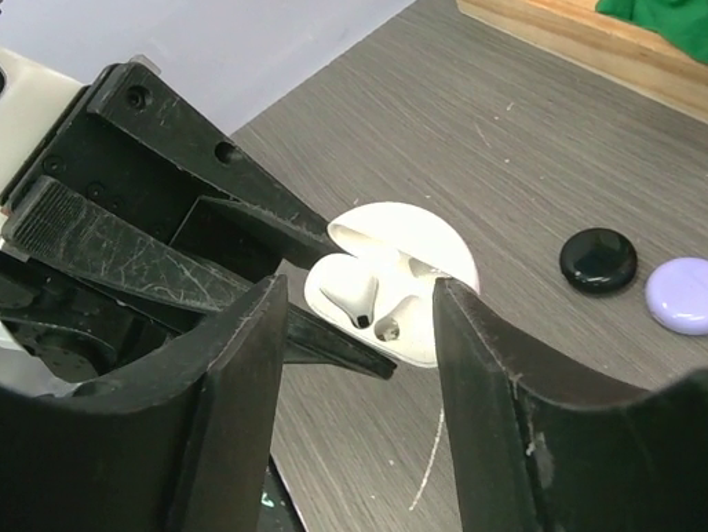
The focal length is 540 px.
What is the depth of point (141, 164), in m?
0.18
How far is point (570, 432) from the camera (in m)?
0.05
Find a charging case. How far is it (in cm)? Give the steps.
Pixel: (409, 248)
Edge pixels: (358, 338), (430, 212)
Size in pixels = sqrt((430 - 358)**2 + (338 - 212)**2) = 145 px
Physical size ~ 4.2 cm
Distance from the camera = focal length * physical size / size in pixels = 540 * 4.2 / 145 = 15.6 cm
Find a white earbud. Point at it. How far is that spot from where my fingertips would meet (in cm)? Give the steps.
Where the fingertips would meet: at (359, 289), depth ~ 14.9 cm
White earbud: at (349, 285), depth ~ 15.4 cm
Forward = object depth - fingertip depth = 15.4 - 14.9 = 0.5 cm
Right of the fingertips ~ -0.3 cm
Down from the fingertips ~ 0.0 cm
Straight-line distance = sqrt(forward**2 + right**2 + down**2) = sqrt(0.5**2 + (-0.3)**2 + 0.0**2) = 0.6 cm
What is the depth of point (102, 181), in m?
0.18
